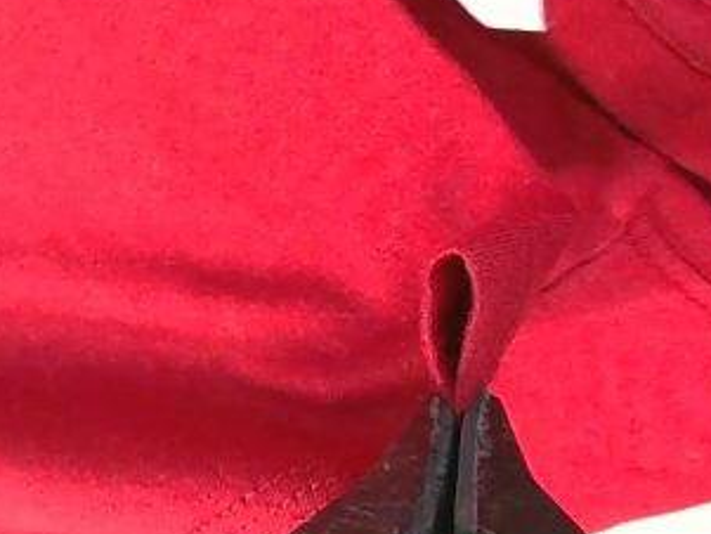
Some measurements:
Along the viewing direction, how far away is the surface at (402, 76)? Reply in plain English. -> From the lens, the surface at (402, 76) is about 169 millimetres away.
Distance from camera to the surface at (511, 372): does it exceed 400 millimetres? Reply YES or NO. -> NO
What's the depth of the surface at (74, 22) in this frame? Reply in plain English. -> In this image, the depth of the surface at (74, 22) is roughly 183 millimetres.
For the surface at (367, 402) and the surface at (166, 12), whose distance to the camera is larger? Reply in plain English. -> Out of the surface at (367, 402) and the surface at (166, 12), the one further from the camera is the surface at (367, 402).
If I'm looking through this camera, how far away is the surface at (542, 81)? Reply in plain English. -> The camera sees the surface at (542, 81) at a depth of 166 millimetres.
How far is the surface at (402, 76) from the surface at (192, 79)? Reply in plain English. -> The surface at (192, 79) lies at a distance from the surface at (402, 76) of about 41 millimetres.
